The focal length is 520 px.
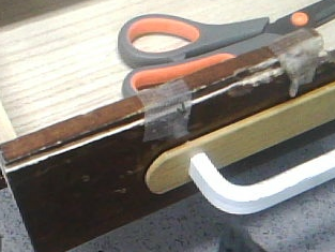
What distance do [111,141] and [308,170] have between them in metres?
0.085

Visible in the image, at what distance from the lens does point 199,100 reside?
0.674 feet

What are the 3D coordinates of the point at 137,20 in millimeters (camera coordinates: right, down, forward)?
(-18, -63, 320)

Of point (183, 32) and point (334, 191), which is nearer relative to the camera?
point (183, 32)

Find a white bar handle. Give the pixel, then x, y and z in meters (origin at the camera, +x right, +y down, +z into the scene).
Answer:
(307, 169), at (0.058, 0.018, 0.225)

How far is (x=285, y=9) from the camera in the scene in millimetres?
345

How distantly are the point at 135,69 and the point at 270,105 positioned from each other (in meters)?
0.101

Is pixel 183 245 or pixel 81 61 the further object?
pixel 183 245

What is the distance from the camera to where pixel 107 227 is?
240 millimetres

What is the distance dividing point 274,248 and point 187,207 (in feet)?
0.216

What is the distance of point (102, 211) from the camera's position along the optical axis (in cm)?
22.8

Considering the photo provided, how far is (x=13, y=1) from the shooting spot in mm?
345

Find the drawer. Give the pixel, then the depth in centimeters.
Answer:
[94,169], 20.2 centimeters

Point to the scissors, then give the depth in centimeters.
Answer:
(243, 25), 32.1 centimeters

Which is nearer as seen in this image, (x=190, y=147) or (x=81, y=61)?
(x=190, y=147)

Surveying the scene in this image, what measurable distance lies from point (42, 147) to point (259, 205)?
3.63 inches

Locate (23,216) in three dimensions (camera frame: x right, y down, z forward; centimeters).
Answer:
(-5.7, 3.6, 20.2)

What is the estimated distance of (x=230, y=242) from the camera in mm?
114

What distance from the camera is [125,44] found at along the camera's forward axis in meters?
0.309

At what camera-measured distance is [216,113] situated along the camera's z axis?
0.215m
